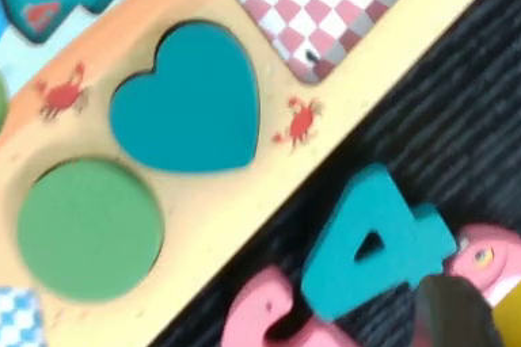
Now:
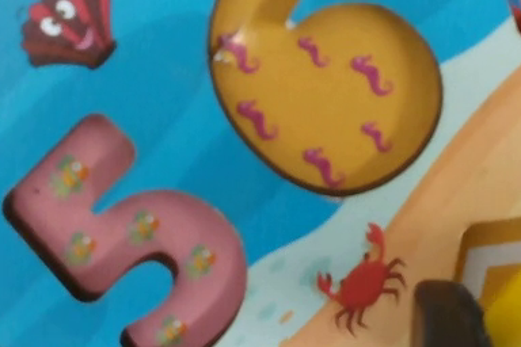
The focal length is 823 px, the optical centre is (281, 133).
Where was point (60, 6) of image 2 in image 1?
out of view
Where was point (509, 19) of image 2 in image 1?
out of view
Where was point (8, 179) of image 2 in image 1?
out of view
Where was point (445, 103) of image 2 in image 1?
out of view
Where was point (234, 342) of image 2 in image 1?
out of view
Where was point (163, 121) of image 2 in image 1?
out of view
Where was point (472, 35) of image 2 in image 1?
out of view
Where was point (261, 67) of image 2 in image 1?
out of view
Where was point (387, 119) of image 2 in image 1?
out of view
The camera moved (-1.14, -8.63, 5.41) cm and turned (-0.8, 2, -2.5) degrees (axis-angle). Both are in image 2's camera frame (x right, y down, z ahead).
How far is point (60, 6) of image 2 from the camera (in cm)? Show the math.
Same point in image 1: out of view, so can't triangulate
Depth by eye ≈ 11.6 cm
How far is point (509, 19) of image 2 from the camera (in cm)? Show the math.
Same point in image 1: out of view, so can't triangulate
Depth by eye ≈ 11.5 cm
